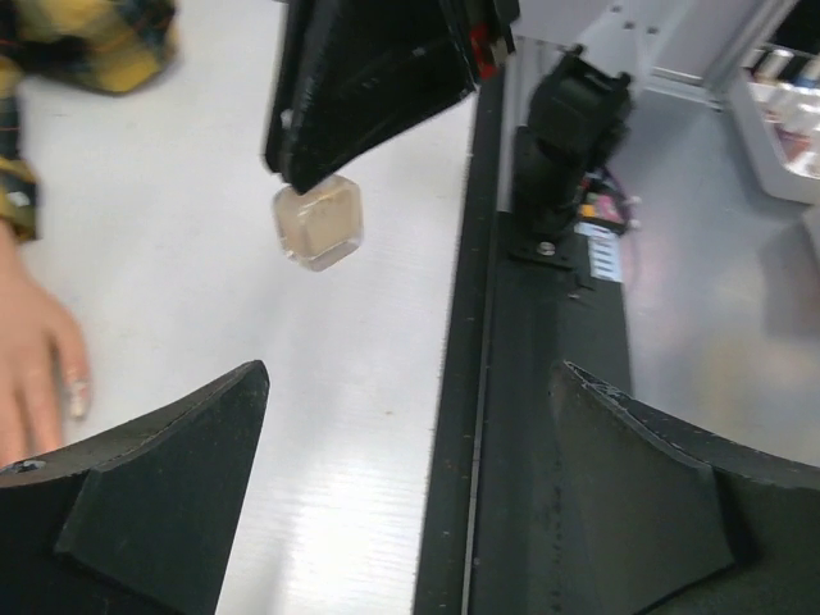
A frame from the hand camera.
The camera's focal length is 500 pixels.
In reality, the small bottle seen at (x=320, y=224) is 4 cm wide.
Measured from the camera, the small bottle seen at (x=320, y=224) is 20 cm away.
